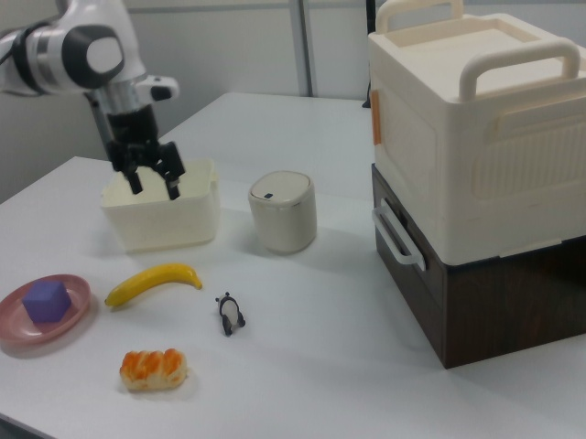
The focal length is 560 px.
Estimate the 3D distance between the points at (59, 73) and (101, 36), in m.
0.079
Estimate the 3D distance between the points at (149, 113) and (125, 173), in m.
0.135
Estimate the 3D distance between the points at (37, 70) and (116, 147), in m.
0.229
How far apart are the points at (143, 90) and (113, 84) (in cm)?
4.5
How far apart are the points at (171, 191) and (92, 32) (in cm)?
29.3
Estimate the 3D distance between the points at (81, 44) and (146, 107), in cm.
18.6
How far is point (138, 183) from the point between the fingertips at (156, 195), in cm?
4.7
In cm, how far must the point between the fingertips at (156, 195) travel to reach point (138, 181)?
4.8
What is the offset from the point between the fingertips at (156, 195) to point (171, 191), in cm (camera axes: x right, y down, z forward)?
3.7, -0.5, -3.8
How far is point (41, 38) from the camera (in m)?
0.770
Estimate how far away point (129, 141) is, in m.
0.916
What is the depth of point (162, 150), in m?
0.917
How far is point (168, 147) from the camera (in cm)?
92.5
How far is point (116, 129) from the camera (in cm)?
91.1
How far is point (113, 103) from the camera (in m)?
0.880
